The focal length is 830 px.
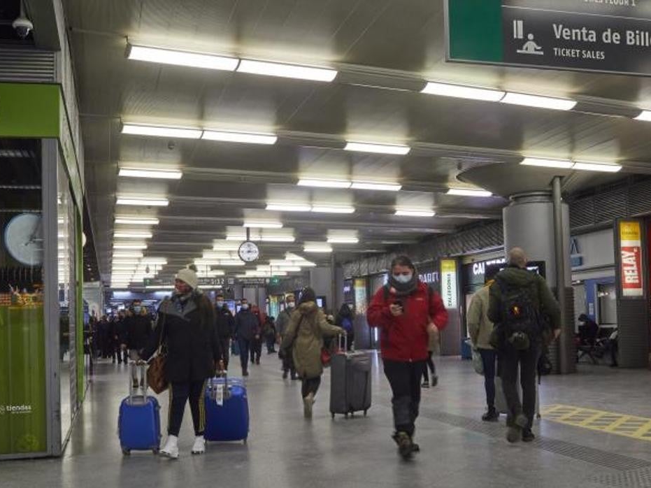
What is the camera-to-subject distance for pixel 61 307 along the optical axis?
23.9 ft

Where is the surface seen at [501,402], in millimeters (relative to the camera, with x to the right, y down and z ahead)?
(1857, 1669, 8712)

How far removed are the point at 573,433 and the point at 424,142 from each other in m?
6.80

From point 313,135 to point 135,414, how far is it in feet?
22.0

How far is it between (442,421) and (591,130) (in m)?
6.38

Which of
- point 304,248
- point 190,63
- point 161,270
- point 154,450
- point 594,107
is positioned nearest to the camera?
point 154,450

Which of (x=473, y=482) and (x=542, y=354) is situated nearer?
(x=473, y=482)

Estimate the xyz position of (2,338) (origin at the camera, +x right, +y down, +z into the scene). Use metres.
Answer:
(-2.73, 0.80, 6.99)

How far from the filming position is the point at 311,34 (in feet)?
28.1

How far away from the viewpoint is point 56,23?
648 cm

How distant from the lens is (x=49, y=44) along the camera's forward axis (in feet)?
22.8

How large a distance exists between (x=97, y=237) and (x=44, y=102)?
18.5 meters

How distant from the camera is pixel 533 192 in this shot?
1598 cm

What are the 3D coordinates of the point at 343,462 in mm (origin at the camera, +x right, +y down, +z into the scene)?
(143, 1714, 6484)

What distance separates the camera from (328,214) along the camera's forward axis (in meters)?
21.7

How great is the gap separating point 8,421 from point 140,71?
4.46m

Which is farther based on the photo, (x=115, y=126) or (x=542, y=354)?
(x=115, y=126)

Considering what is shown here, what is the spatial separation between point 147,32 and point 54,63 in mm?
1506

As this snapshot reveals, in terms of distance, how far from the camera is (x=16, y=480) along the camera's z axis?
19.8ft

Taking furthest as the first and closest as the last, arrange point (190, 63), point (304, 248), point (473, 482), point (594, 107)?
point (304, 248)
point (594, 107)
point (190, 63)
point (473, 482)

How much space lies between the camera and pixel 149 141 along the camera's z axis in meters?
13.0

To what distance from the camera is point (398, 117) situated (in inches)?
468

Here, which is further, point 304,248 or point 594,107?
point 304,248
